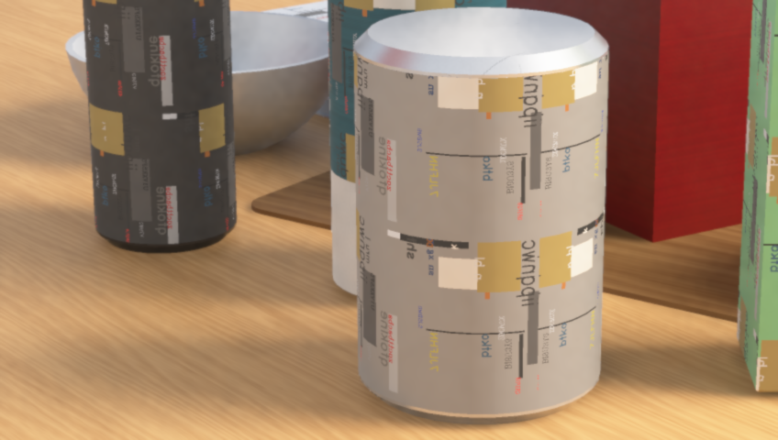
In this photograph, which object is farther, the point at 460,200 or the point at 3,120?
the point at 3,120

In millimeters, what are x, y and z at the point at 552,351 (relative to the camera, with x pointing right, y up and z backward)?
(47, -38, -581)

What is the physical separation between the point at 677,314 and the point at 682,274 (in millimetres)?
35

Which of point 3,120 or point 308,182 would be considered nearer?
point 308,182

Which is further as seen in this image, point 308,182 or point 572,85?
point 308,182

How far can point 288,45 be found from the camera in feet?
3.00

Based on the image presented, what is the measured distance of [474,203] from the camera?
0.56m

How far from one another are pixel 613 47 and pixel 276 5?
1.460ft

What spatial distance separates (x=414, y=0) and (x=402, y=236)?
104 mm

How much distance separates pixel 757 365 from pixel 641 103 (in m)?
0.16

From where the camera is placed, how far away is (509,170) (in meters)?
0.56

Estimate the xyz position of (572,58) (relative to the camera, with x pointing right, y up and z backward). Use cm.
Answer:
(5.1, 4.5, -56.0)

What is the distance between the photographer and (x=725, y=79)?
73.4 centimetres

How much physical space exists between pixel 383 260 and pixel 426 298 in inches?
0.70

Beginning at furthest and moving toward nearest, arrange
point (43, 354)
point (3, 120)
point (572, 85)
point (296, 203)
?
point (3, 120) > point (296, 203) > point (43, 354) > point (572, 85)

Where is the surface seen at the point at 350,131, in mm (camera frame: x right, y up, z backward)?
(-13, 29, -669)

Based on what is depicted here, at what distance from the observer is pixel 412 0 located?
2.117ft

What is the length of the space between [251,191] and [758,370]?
0.27 meters

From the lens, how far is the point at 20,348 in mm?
647

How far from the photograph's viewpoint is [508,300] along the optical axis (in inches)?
22.47

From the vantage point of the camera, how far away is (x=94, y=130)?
73.1 cm

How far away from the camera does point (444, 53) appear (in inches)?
21.92

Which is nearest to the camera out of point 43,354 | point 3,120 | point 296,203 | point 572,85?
point 572,85
